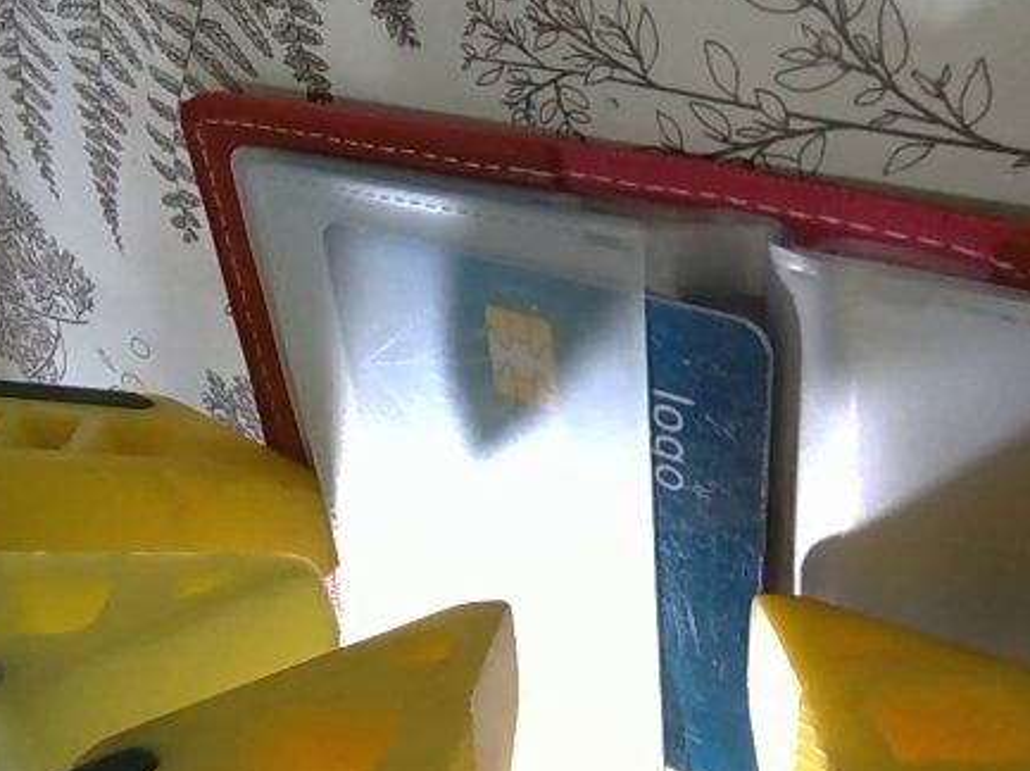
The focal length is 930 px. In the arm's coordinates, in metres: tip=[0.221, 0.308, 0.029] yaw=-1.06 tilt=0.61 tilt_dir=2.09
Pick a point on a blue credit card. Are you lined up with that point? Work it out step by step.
Blue credit card: at (710, 436)
Spot straight below the gripper: (683, 586)
Offset right in the image ≈ 0.003 m
Offset up in the image ≈ 0.021 m
Image right, in the arm's axes = (cos(yaw), sin(yaw)) = (cos(-1.06), sin(-1.06)) = (0.489, -0.872)
Image up, in the arm's axes = (-sin(yaw), cos(yaw)) = (0.872, 0.489)
Move = offset right × image right + offset up × image up = 0.003 × (0.489, -0.872) + 0.021 × (0.872, 0.489) = (0.020, 0.008) m
New position = tip + move = (0.221, 0.308) + (0.020, 0.008) = (0.241, 0.316) m
Distance to move = √(0.020² + 0.008²) = 0.022 m
Lined up (within 0.02 m)? 0.022 ≥ 0.02, so no
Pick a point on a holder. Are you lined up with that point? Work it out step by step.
Holder: at (926, 217)
Spot straight below the gripper: (683, 586)
Offset right in the image ≈ 0.019 m
Offset up in the image ≈ 0.044 m
Image right, in the arm's axes = (cos(yaw), sin(yaw)) = (cos(-1.06), sin(-1.06)) = (0.489, -0.872)
Image up, in the arm's axes = (-sin(yaw), cos(yaw)) = (0.872, 0.489)
Move = offset right × image right + offset up × image up = 0.019 × (0.489, -0.872) + 0.044 × (0.872, 0.489) = (0.048, 0.005) m
New position = tip + move = (0.221, 0.308) + (0.048, 0.005) = (0.269, 0.313) m
Distance to move = √(0.048² + 0.005²) = 0.048 m
Lined up (within 0.02 m)? 0.048 ≥ 0.02, so no
